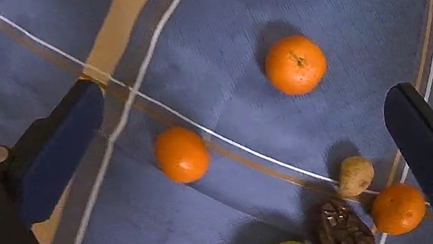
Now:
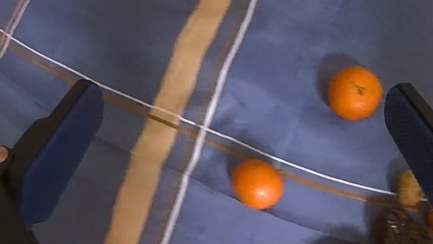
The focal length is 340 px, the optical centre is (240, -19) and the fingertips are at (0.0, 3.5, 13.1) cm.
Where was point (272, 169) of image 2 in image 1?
[198, 140]
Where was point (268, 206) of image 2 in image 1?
[192, 180]
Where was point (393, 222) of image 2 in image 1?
[329, 213]
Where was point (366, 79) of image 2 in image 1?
[307, 51]
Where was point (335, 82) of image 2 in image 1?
[274, 51]
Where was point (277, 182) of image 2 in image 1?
[202, 155]
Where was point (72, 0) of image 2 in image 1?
out of view
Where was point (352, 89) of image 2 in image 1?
[291, 60]
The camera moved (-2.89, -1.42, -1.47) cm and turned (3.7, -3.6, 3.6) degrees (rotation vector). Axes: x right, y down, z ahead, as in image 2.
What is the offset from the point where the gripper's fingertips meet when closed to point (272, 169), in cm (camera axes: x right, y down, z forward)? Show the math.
Match in image 1: (198, 140)
Lens distortion: too large to triangulate
Depth by eye ≈ 19.8 cm
Right of the camera ≈ 2.1 cm
Down from the camera ≈ 12.3 cm
From the fingertips = (right, down, depth) − fingertips = (2.1, 12.3, 19.8) − (0.0, 3.5, 13.1) = (2.1, 8.8, 6.7) cm
Is that point where the fingertips would close? no
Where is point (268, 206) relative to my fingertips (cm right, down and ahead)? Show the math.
Match in image 1: (192, 180)
Lens distortion: too large to triangulate
Depth by eye ≈ 18.7 cm
Right of the camera ≈ 1.9 cm
Down from the camera ≈ 14.7 cm
From the fingertips = (right, down, depth) − fingertips = (1.9, 14.7, 18.7) − (0.0, 3.5, 13.1) = (1.9, 11.2, 5.6) cm
Is that point where the fingertips would close? no
